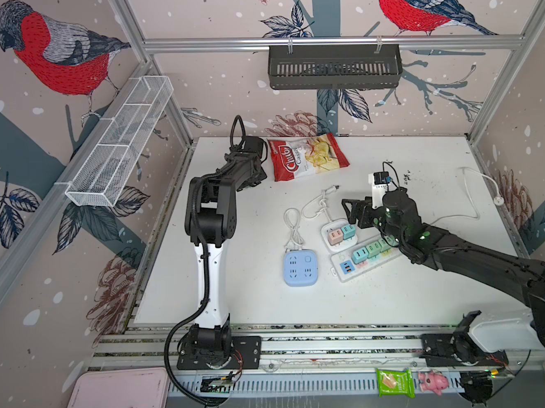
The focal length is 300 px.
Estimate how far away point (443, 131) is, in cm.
126.3
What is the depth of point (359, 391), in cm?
70.4
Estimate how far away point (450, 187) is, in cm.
106.7
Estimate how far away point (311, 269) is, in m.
0.86
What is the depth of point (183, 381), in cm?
71.6
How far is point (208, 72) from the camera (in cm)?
105.7
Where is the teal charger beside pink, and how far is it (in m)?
(348, 231), 0.886 m
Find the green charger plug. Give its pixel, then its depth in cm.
(372, 250), 84.9 cm
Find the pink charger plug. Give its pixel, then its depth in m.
(335, 238), 0.875 m
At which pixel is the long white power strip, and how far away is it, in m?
(376, 261), 0.869 m
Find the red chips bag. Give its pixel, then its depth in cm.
(291, 158), 109.8 cm
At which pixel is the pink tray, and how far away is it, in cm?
(143, 387), 68.8 cm
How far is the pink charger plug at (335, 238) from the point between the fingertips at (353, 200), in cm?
12.7
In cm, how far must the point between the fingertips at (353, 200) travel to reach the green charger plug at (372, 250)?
15.0
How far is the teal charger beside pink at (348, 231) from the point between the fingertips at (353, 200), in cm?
10.4
